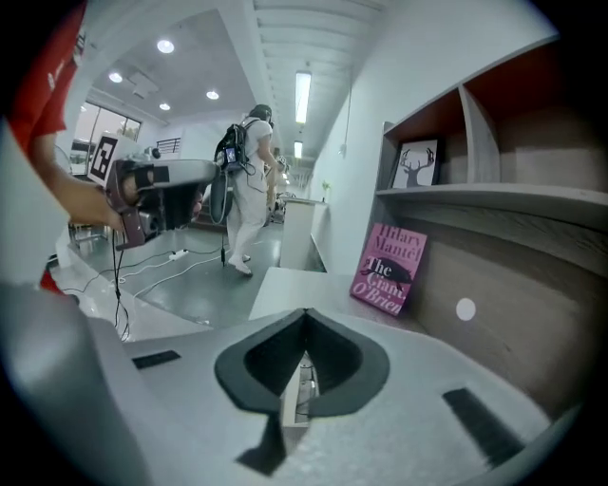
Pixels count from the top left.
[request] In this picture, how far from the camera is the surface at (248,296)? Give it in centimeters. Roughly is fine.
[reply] Around 108 centimeters.
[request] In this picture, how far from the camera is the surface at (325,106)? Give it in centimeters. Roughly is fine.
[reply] Around 200 centimeters.
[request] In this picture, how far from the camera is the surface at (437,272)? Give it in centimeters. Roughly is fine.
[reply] Around 30 centimeters.
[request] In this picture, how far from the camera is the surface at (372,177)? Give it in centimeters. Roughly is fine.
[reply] Around 76 centimeters.
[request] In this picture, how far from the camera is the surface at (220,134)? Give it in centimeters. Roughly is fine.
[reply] Around 301 centimeters.
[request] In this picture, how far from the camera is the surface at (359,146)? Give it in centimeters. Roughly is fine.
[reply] Around 97 centimeters.
